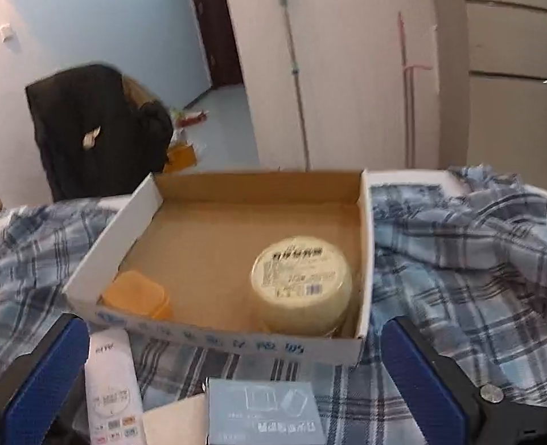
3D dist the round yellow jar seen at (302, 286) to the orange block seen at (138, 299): 5.4 inches.
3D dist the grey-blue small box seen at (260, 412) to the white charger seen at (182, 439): 1.9 inches.
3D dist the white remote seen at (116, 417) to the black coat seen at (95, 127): 55.1 inches.
